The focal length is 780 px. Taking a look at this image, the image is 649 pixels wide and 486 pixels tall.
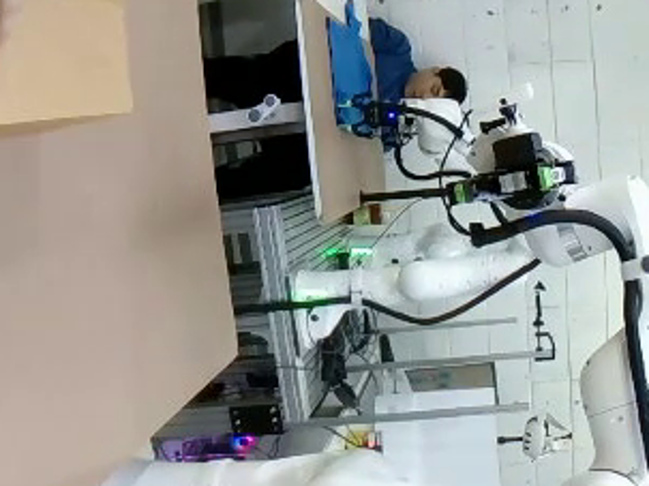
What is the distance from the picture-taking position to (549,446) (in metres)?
2.89

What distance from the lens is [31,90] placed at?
538 mm

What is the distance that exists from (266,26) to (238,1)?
7.10 inches

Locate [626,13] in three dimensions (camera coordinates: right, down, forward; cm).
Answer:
(130.2, -105.0, 317.9)

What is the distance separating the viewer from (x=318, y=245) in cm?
242.7

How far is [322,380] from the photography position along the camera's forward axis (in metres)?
2.21

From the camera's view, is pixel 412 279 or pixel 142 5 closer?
pixel 142 5

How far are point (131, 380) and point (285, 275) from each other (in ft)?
3.88

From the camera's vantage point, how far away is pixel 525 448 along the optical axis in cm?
291.9

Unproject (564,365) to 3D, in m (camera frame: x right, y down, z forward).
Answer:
(1.115, 0.560, 3.469)

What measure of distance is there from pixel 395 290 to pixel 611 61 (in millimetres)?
1858

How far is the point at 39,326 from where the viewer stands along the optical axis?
699 millimetres

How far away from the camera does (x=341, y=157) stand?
2.17m

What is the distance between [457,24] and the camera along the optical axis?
130.32 inches

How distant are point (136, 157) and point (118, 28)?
0.27 meters

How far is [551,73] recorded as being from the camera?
3266 mm

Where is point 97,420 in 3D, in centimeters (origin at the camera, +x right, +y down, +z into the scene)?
(-24.0, 17.9, 77.4)

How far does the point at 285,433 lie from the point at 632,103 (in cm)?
214.8

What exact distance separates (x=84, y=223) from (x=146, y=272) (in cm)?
14.3
